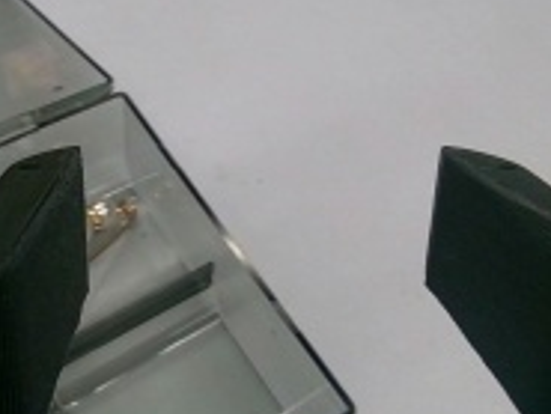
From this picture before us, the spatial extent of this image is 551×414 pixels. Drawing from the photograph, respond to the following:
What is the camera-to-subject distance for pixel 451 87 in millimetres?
292

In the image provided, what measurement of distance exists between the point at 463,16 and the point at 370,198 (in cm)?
12.4

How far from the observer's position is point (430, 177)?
0.864 ft

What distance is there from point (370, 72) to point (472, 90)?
0.150ft

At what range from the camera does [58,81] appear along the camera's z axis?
235 mm

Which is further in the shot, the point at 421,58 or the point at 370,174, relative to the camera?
the point at 421,58

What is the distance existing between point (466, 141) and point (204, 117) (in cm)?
11.0

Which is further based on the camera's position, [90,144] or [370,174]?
[370,174]

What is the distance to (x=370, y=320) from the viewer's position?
22.6 centimetres

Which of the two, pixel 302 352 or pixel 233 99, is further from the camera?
pixel 233 99

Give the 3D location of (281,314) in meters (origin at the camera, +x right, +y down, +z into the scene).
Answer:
(0.001, 0.029, 0.176)

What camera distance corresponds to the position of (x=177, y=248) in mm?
220

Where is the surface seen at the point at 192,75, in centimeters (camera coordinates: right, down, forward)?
(-3.6, -5.5, 27.0)

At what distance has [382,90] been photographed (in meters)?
0.284

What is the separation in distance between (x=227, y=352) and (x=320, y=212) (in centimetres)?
6.5

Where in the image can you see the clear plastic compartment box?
(242, 355)

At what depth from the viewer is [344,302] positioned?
228 millimetres

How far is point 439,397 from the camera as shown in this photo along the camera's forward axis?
21.7cm
